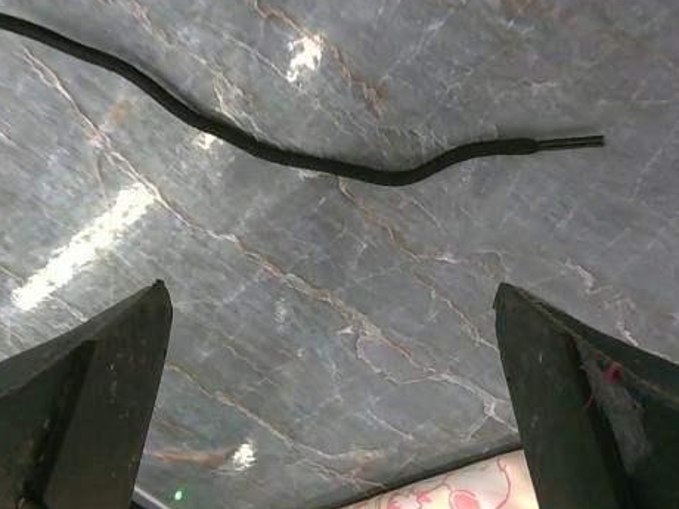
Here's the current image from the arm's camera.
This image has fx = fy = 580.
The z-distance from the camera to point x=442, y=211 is 172 millimeters.
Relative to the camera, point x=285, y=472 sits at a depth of 263 millimeters.
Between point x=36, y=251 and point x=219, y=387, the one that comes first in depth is point x=36, y=251.
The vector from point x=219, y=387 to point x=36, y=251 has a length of 85 millimeters.
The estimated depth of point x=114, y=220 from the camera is 187 millimeters.
